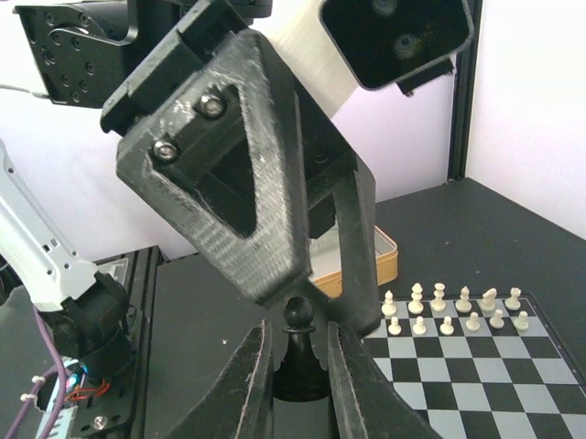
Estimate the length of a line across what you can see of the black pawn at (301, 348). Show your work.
Real span ≈ 2.6 cm
Edges: (301, 297), (301, 401)
Span in pixels = 401 − 297 = 104 px
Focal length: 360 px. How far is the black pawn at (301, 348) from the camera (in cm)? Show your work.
Depth = focal length × real span ÷ span in pixels = 360 × 2.6 ÷ 104 = 9.0 cm
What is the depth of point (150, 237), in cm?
76.5
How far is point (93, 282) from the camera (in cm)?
43.1
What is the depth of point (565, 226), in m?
0.639
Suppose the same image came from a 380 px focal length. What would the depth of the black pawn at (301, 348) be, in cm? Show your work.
Depth = focal length × real span ÷ span in pixels = 380 × 2.6 ÷ 104 = 9.5 cm
